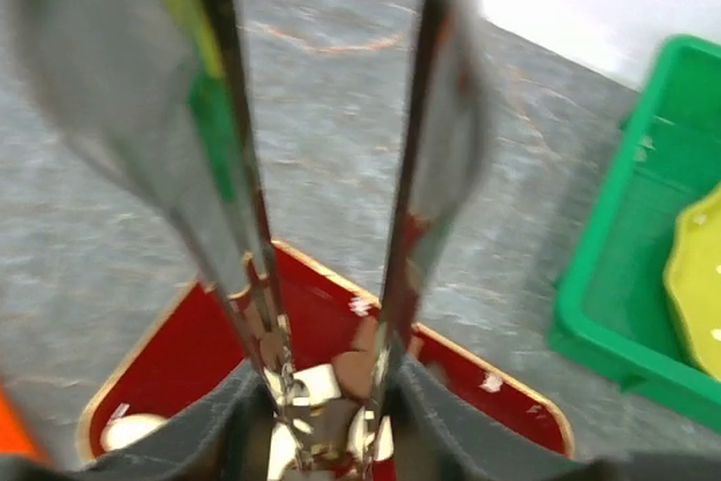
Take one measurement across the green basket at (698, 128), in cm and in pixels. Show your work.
Physical span ≈ 22.8 cm
Edge pixels: (660, 55), (660, 402)
Span in the image = 402 - 55 = 347 px
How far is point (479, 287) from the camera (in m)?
0.347
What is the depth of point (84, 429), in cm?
28.8
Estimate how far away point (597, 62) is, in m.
0.432
